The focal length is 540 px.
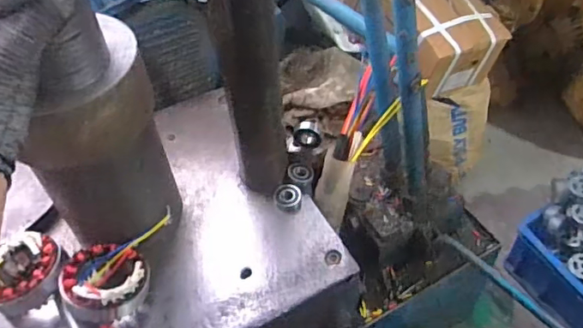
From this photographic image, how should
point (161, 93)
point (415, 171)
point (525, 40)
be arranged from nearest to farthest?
point (415, 171) < point (161, 93) < point (525, 40)

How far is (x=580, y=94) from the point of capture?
4.267ft

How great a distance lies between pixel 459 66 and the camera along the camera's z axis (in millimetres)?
1108

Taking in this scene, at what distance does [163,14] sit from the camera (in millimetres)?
912

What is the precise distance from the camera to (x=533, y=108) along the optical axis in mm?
1430

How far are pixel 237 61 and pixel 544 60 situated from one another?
1120 mm

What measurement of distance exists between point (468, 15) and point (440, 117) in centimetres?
22.5

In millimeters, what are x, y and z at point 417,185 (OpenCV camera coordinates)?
(176, 30, 731)

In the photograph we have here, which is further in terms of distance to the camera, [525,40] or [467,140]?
[525,40]

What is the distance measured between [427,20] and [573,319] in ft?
2.130

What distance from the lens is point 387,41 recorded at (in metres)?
0.665

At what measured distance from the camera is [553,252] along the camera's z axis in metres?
0.985

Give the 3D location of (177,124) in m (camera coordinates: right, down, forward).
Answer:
(-0.168, -0.059, 0.814)

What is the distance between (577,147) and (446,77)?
0.557m

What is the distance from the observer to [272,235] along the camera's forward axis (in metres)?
0.671

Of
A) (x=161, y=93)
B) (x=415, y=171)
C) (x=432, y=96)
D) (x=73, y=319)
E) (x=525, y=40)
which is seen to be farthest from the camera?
(x=525, y=40)

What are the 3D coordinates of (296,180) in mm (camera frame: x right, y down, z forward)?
(7, 21, 713)

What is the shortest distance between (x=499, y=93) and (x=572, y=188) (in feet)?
1.611

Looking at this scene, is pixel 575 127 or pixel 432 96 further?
pixel 575 127

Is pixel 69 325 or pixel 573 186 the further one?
pixel 573 186

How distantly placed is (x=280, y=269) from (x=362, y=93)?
0.886 feet

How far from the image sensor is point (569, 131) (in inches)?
55.43

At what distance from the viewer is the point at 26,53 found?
39.4 cm
